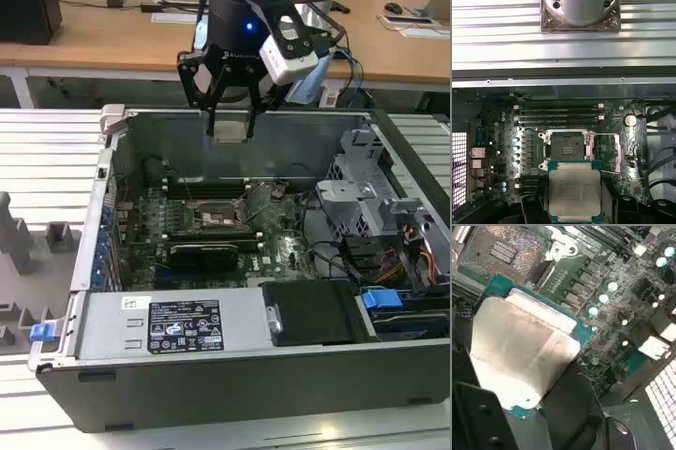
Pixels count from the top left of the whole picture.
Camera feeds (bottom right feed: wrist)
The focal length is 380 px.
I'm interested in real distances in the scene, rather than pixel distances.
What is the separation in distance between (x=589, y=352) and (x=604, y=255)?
9.3 centimetres

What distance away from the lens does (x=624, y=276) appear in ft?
1.095

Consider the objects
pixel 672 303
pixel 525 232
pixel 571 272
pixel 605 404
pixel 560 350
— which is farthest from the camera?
pixel 605 404

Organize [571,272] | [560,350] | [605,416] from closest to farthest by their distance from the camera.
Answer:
[605,416] < [560,350] < [571,272]

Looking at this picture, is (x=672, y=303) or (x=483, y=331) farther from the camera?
(x=672, y=303)

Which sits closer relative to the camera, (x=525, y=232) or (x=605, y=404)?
(x=525, y=232)

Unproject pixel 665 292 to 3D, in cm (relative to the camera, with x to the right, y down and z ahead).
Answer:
(8.4, -3.8, 34.5)

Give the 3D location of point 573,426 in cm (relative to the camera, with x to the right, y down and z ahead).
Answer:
(0.3, 3.1, 13.1)

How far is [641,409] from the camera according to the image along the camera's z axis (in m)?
0.338

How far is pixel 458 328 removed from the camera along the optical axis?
0.124m

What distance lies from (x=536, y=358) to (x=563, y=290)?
0.190m

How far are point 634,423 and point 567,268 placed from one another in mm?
138

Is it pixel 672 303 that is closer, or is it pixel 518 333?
pixel 518 333

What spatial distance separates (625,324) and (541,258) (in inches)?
3.76

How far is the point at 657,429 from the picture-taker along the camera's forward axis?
31.3 centimetres

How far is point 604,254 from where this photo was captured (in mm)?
320

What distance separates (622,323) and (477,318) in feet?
0.737

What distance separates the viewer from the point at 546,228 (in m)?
0.301

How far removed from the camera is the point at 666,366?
0.342 m

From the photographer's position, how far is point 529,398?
0.511ft

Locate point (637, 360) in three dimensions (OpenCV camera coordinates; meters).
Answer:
(0.066, 0.022, 0.368)

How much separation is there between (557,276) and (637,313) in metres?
0.081

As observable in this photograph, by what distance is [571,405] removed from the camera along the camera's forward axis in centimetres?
13.9
